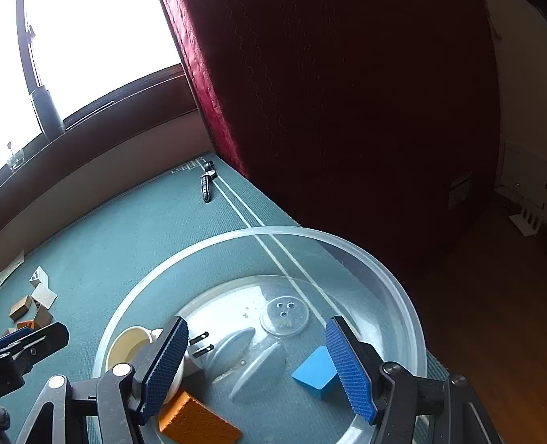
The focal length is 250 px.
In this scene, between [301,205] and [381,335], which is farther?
[301,205]

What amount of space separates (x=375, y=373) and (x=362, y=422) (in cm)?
7.3

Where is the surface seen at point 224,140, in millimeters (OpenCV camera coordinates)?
(-98, -169, 477)

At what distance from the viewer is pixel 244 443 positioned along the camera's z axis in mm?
101

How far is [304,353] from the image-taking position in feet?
0.488

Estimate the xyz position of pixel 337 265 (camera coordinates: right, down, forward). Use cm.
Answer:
(5.6, 3.7, 20.9)

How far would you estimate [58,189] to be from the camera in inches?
19.44

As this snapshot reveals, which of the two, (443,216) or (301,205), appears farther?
(443,216)

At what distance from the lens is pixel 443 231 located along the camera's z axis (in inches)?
34.82

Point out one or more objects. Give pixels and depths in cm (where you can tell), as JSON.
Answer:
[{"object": "blue wedge-shaped block", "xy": [315, 373], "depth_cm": 12.0}, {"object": "clear round plastic bowl", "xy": [389, 277]}, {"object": "cream ceramic cup", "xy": [125, 347], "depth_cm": 13.9}, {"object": "orange rectangular block", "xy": [199, 427], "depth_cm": 9.8}]

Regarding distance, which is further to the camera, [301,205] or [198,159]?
[198,159]

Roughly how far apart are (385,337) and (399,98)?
0.619 meters

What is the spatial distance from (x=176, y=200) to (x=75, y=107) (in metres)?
0.585

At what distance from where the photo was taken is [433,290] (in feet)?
2.789

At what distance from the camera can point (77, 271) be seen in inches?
11.87

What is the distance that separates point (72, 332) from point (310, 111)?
0.524 metres

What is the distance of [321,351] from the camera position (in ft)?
0.444

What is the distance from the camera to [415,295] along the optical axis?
0.853m
